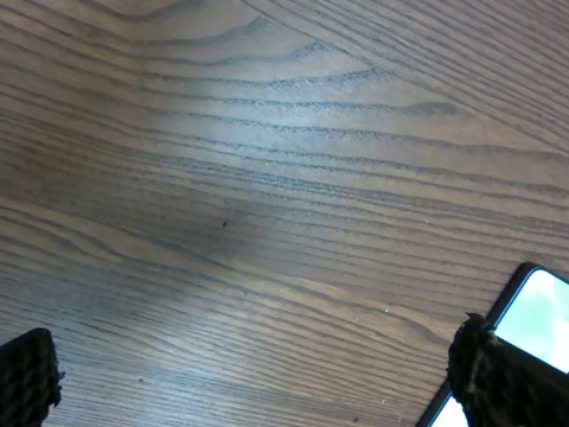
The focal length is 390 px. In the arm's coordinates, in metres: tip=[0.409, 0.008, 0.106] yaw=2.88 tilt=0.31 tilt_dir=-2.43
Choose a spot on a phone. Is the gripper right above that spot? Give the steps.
Phone: pixel (547, 316)
Spot straight below the gripper: (206, 235)
Offset right in the picture ≈ 0.215 m
Offset up in the picture ≈ -0.058 m
Picture right, in the arm's axes = (cos(yaw), sin(yaw)) = (cos(2.88), sin(2.88)) = (-0.966, 0.259)
Picture up, in the arm's axes = (-sin(yaw), cos(yaw)) = (-0.259, -0.966)
Move = offset right × picture right + offset up × picture up = 0.215 × (-0.966, 0.259) + (-0.058) × (-0.259, -0.966) = (-0.193, 0.112) m
Target = tip + move = (0.409, 0.008) + (-0.193, 0.112) = (0.216, 0.120) m
Distance to move = √((-0.193)² + 0.112²) = 0.223 m
Lined up (within 0.02 m)? 0.223 ≥ 0.02, so no
